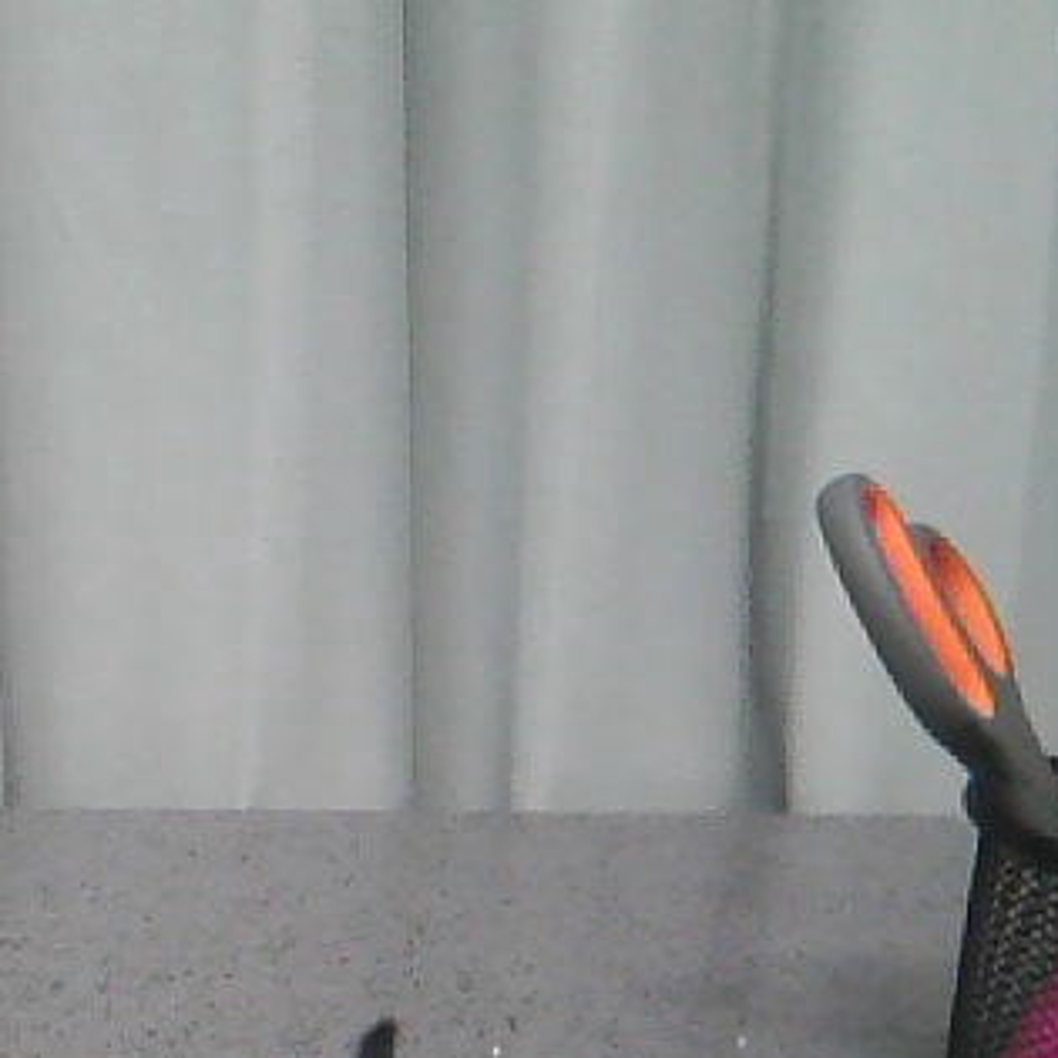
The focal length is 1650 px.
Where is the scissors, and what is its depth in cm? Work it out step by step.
Position in the image: (915, 592)
Edge pixels: (858, 473), (1037, 831)
Size in the image = sqrt((1037 - 858)^2 + (831 - 473)^2) = 400 px
Physical size: about 9.4 cm
Depth = focal length * physical size / size in the image = 1650 * 9.4 / 400 = 38.8 cm
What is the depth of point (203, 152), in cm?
60.2
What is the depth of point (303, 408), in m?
0.602
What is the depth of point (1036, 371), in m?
0.607
